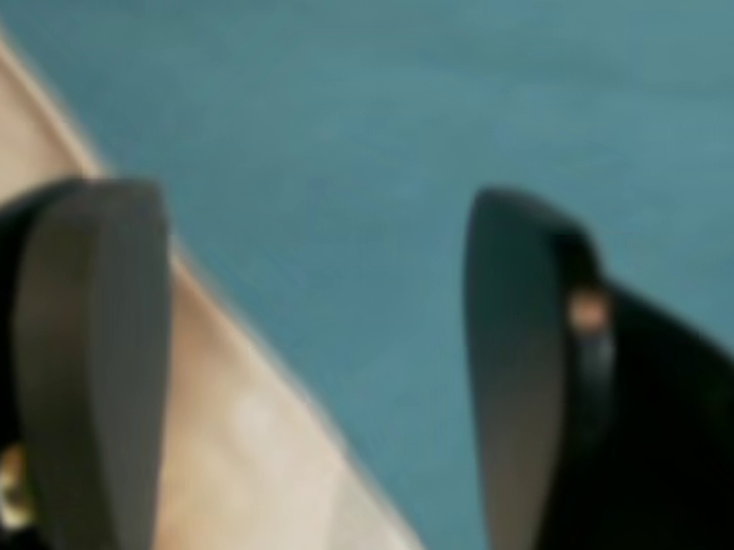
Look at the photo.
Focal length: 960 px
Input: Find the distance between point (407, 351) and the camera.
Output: About 17.2 centimeters.
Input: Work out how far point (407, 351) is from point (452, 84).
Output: About 4.9 centimeters.
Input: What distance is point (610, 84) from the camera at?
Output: About 17.7 centimeters.
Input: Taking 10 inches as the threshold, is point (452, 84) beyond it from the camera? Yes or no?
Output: No.
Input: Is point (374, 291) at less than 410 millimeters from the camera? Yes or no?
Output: Yes.
